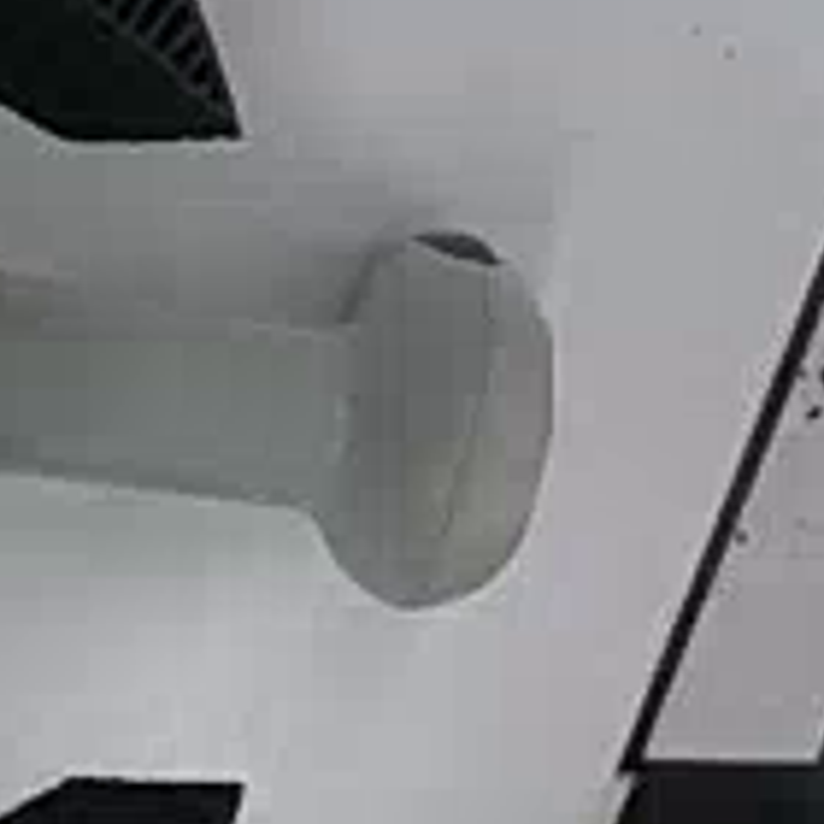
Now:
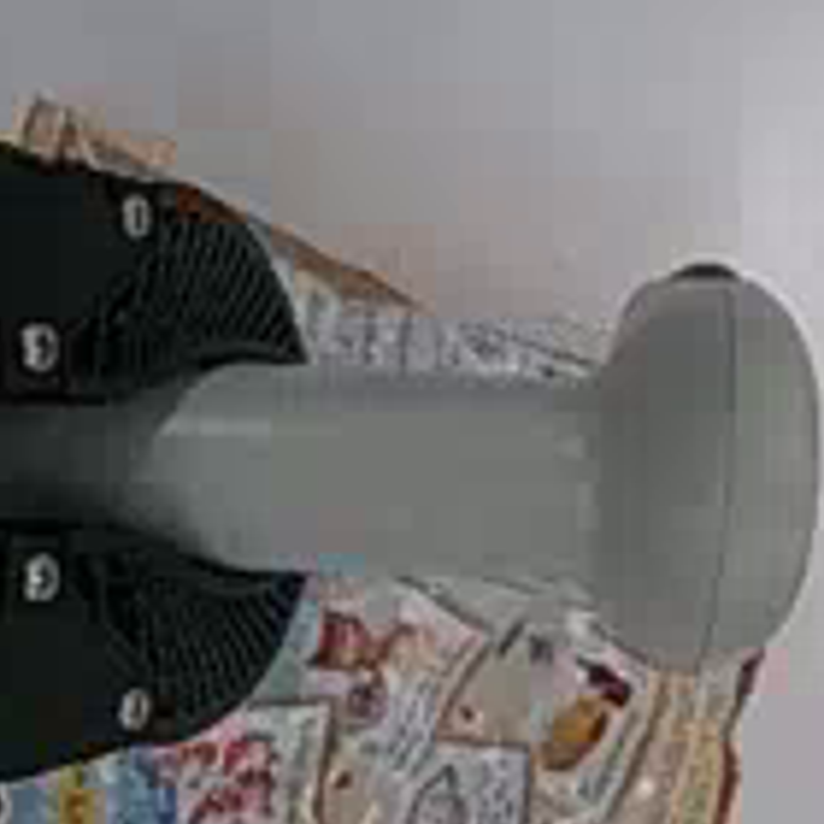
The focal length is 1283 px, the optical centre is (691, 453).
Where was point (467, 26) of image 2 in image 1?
out of view
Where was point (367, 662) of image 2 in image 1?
out of view
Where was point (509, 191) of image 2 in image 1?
out of view
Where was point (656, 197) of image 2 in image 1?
out of view
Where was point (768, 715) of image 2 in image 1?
out of view
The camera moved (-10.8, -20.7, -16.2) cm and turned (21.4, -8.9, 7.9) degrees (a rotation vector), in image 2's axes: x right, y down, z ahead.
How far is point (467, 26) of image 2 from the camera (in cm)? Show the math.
Same point in image 1: out of view, so can't triangulate
Estimated depth ≈ 35.3 cm
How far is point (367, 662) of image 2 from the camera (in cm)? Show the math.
Same point in image 1: out of view, so can't triangulate
Estimated depth ≈ 28.3 cm
